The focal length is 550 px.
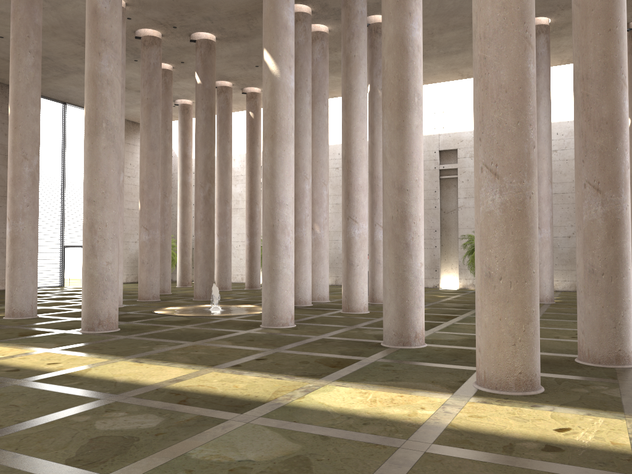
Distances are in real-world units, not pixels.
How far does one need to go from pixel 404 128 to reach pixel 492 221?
3.93 meters

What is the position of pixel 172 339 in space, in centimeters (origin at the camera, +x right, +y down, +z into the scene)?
(-298, 212, 1136)

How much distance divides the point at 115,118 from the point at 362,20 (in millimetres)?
8309

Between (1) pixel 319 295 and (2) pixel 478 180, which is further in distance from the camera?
(1) pixel 319 295

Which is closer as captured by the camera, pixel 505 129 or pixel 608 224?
pixel 505 129

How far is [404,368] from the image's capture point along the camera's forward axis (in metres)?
8.37

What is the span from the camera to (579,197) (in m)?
8.91

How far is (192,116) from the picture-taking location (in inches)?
1354

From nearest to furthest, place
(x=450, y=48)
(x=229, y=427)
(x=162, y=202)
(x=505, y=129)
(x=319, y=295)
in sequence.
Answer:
(x=229, y=427) < (x=505, y=129) < (x=319, y=295) < (x=450, y=48) < (x=162, y=202)

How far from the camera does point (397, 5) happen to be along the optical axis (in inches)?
413

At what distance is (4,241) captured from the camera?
27746 mm

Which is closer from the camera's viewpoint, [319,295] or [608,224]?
[608,224]

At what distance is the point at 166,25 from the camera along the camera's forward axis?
20.8 meters

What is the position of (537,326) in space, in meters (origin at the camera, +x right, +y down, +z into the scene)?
(2.83, 1.14, 6.98)

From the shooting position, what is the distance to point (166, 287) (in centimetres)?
2478

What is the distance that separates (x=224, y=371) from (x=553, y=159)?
76.6 feet

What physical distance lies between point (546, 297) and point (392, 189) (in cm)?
1213

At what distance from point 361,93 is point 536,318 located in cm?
1123

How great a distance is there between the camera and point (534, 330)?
6.91 m

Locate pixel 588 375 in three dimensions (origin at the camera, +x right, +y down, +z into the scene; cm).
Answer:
(393, 200, 788)

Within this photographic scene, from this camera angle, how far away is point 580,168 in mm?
8877

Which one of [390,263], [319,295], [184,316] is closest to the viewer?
[390,263]

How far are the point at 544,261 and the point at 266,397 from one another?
16049 mm
